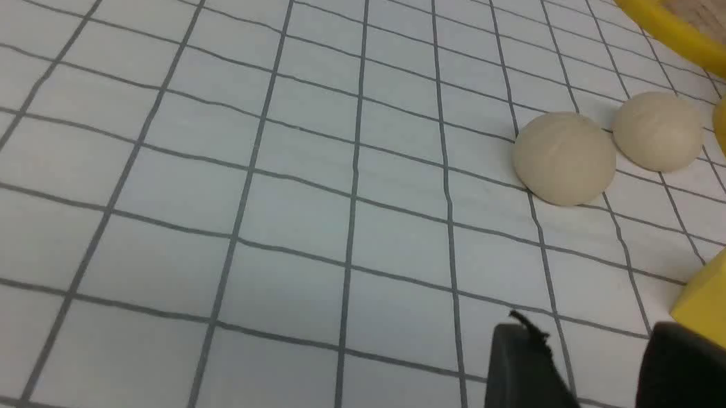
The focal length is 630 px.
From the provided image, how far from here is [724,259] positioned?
287 millimetres

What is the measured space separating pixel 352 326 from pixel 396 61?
0.190 meters

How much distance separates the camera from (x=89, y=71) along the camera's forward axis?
0.276m

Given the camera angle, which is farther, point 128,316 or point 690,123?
point 690,123

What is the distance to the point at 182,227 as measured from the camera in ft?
0.773

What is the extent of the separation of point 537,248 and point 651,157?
4.87 inches

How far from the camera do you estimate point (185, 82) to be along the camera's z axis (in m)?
0.293

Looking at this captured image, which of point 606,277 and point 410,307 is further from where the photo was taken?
point 606,277

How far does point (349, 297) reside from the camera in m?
0.240

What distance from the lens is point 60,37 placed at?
28.5 cm

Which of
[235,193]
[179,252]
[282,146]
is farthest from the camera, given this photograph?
[282,146]

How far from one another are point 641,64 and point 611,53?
0.026 metres

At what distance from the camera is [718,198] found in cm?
38.7

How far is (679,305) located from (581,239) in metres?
0.052

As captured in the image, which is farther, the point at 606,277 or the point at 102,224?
the point at 606,277

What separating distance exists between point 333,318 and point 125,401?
0.077m

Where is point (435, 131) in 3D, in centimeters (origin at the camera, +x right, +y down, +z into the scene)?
(3.9, -3.9, 33.4)

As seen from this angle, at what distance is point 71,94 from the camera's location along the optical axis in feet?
0.863

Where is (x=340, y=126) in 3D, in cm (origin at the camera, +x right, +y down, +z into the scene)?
(-1.1, -3.8, 31.0)

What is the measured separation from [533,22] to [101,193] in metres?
0.348

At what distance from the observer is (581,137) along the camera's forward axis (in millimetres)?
310

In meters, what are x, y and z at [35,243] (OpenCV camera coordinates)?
(-0.111, 0.014, 0.210)

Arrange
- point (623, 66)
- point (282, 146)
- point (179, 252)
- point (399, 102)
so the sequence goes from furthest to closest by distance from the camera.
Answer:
1. point (623, 66)
2. point (399, 102)
3. point (282, 146)
4. point (179, 252)
